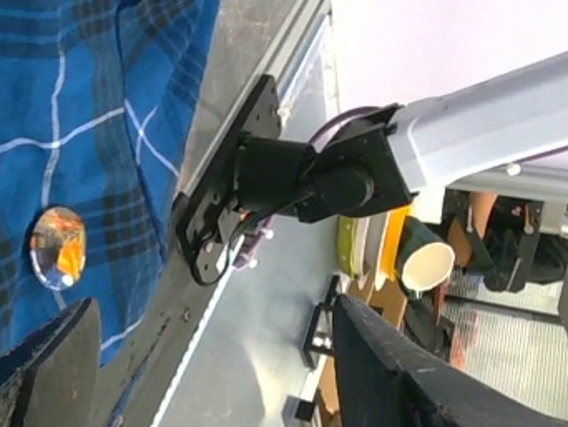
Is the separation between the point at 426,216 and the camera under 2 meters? yes
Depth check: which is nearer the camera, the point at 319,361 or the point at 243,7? the point at 243,7
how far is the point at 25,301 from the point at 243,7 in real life approximately 0.317 meters
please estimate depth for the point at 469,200 approximately 1.559 meters
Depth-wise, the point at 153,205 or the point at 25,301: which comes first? the point at 25,301
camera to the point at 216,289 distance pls approximately 0.568 meters
